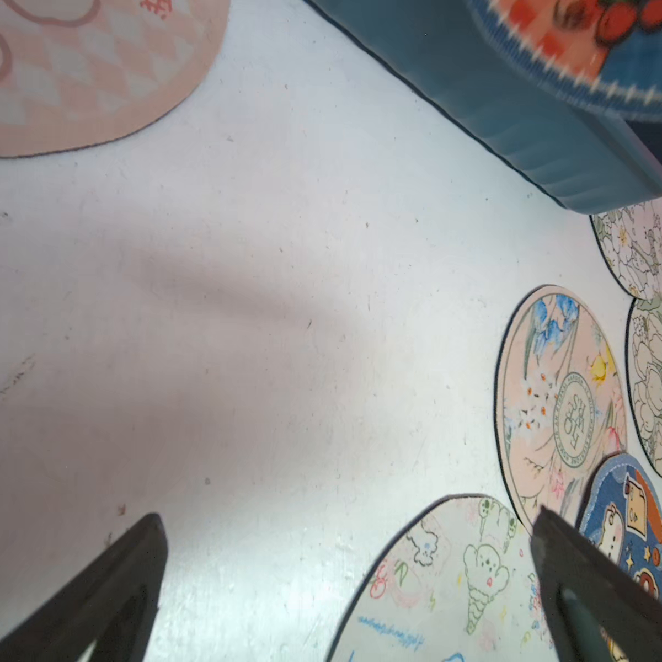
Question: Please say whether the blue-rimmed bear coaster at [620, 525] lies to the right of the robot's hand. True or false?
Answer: true

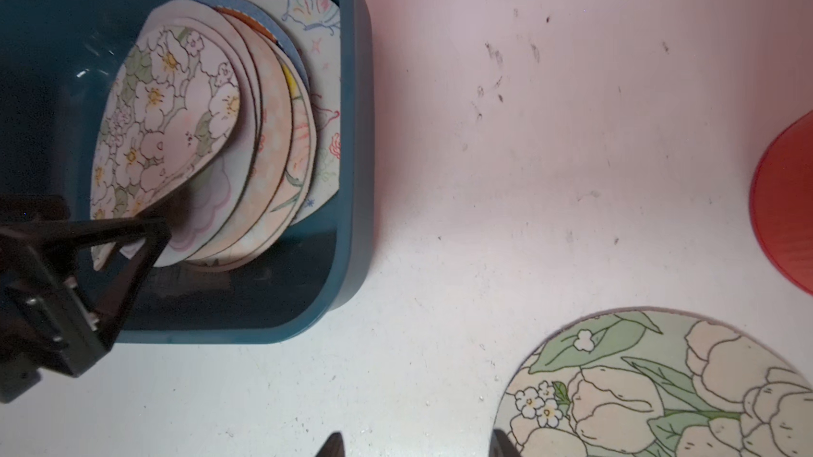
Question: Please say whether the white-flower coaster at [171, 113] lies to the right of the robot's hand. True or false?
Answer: false

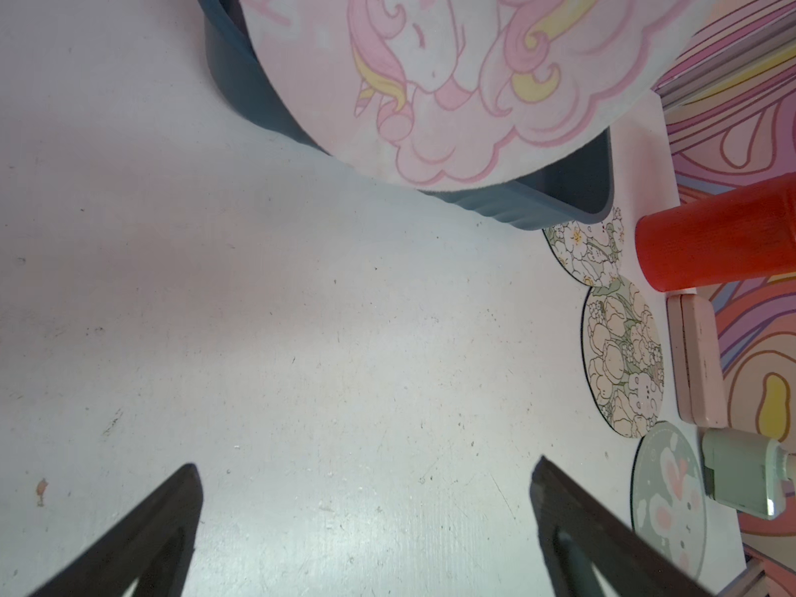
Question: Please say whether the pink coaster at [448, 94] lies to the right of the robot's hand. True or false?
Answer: true

